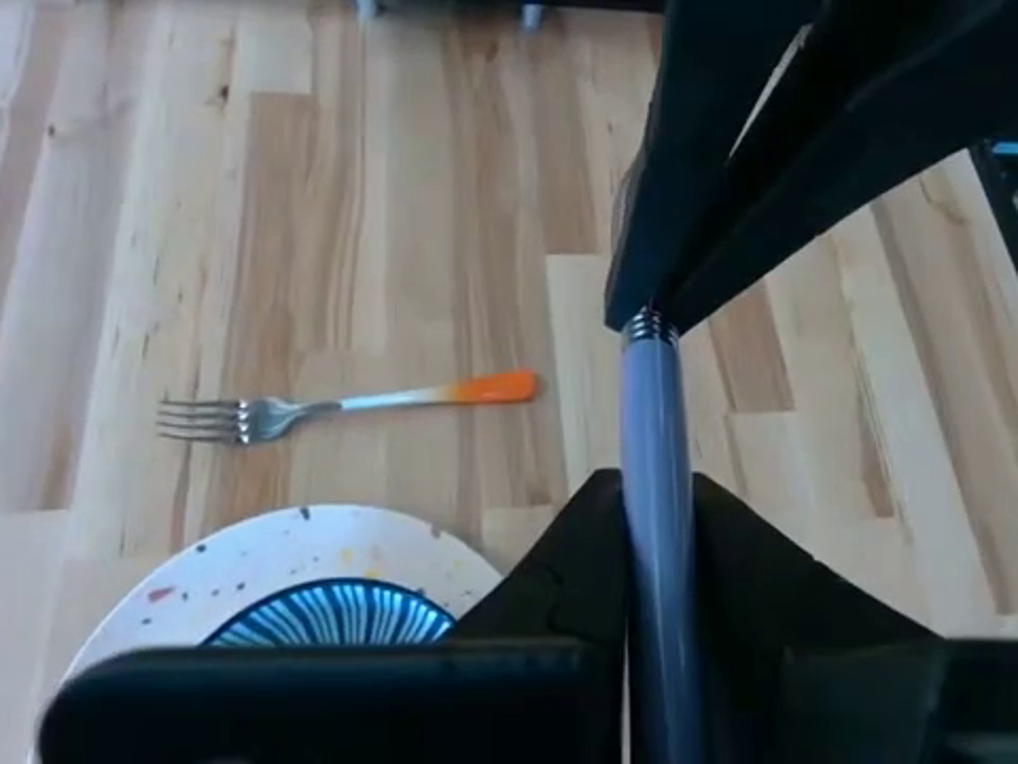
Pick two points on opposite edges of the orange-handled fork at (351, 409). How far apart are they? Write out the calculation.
Physical size ≈ 17.7 cm
Endpoints: (158, 426), (538, 394)
Apparent size = sqrt((538 - 158)^2 + (426 - 394)^2) = 381 px
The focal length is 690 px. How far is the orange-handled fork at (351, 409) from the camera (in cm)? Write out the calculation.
Distance = focal length * physical size / apparent size = 690 * 17.7 / 381 = 32.1 cm
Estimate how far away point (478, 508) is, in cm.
32.6
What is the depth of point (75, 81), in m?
0.371
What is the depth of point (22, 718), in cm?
26.4
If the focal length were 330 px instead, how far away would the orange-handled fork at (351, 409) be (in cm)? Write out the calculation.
Distance = focal length * physical size / apparent size = 330 * 17.7 / 381 = 15.3 cm
